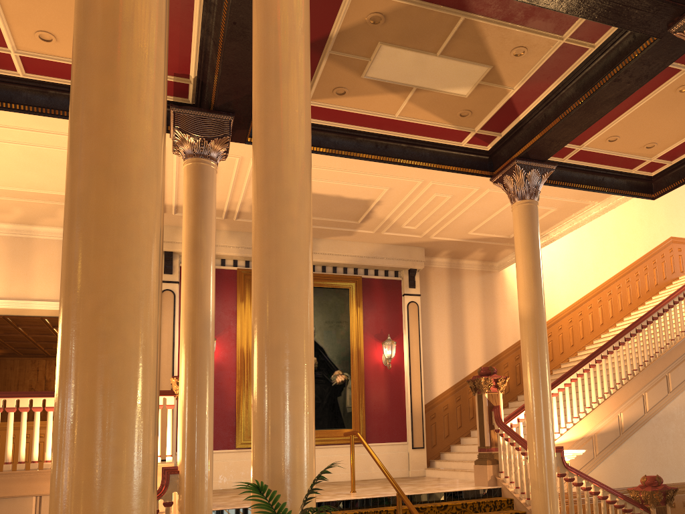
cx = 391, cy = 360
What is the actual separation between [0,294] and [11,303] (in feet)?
0.86

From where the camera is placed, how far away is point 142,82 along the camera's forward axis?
2294 millimetres

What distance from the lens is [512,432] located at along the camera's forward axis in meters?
8.18

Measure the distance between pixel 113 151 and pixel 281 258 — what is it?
115 cm

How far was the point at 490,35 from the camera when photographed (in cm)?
582

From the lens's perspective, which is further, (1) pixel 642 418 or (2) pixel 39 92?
(1) pixel 642 418

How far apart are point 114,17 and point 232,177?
6.81m

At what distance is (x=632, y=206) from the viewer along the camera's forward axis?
15.5 metres

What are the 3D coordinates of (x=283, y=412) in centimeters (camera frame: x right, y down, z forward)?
(-55, 28, 311)

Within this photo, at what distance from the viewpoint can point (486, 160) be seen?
8.20 meters

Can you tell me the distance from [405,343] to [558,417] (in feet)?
11.7

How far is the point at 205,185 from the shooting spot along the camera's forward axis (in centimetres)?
635

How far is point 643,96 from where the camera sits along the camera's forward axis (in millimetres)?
6980

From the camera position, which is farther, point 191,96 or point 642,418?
point 642,418

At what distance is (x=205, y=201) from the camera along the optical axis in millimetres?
6324

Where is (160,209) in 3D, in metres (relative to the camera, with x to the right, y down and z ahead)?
(-0.94, -0.62, 2.37)

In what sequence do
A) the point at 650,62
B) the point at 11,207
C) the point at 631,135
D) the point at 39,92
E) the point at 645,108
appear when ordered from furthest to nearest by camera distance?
the point at 11,207 → the point at 631,135 → the point at 645,108 → the point at 39,92 → the point at 650,62

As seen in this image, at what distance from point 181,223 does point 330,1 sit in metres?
6.19

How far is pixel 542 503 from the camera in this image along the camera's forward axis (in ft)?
24.0

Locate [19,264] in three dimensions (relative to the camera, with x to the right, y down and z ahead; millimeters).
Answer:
(-6500, -1682, 10200)

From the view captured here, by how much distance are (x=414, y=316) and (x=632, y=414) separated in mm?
4807

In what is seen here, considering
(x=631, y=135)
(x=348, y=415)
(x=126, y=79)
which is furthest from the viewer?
(x=348, y=415)

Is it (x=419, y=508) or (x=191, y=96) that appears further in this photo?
(x=419, y=508)
